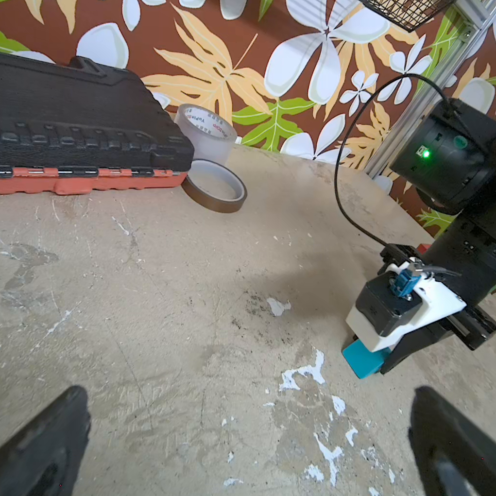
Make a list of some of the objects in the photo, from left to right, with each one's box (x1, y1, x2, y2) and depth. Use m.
1. clear tape roll: [174, 104, 237, 164], 0.461 m
2. brown tape roll: [182, 159, 247, 213], 0.445 m

